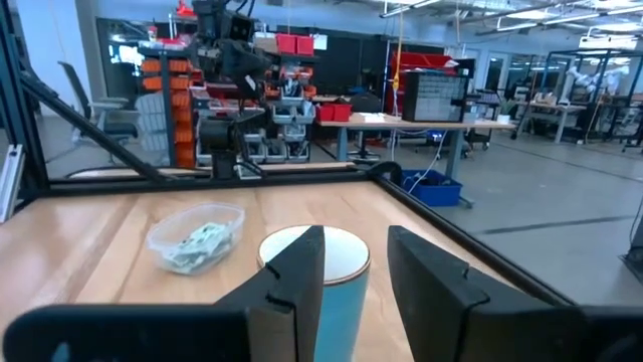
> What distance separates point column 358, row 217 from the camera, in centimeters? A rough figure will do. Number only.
62
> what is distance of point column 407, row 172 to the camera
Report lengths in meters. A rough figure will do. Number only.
3.25
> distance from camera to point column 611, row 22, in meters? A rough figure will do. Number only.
5.25
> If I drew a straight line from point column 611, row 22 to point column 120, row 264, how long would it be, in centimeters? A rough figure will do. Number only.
744
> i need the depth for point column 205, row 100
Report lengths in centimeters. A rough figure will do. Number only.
220
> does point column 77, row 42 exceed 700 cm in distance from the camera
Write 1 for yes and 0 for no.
0
